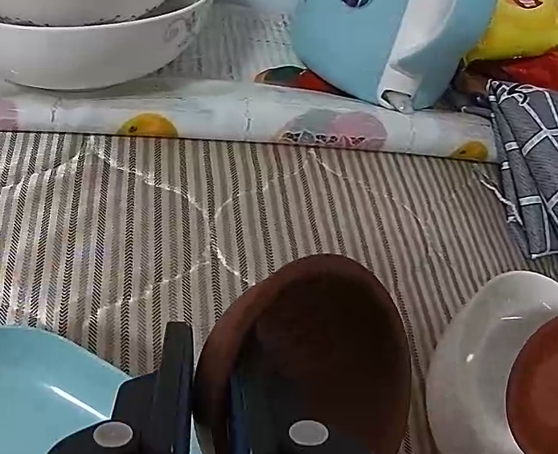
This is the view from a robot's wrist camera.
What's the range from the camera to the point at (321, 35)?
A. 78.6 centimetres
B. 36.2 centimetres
B
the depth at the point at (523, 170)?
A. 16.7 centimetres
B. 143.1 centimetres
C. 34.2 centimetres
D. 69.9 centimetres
C
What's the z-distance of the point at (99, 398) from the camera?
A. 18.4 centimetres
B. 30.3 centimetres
A
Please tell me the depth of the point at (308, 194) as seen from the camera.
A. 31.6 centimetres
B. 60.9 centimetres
A
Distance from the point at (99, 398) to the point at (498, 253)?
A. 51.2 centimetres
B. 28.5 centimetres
B
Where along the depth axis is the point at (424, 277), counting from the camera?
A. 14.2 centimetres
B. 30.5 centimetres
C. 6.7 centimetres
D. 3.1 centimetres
B
